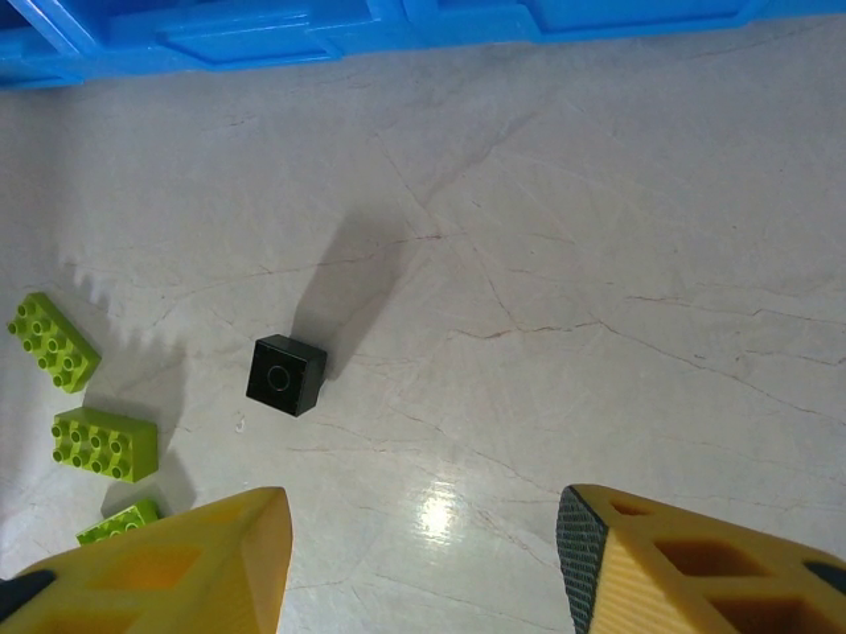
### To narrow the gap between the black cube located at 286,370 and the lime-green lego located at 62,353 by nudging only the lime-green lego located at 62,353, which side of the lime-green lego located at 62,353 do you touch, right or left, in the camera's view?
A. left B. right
A

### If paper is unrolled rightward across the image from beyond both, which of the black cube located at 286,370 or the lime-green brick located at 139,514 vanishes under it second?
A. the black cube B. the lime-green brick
A

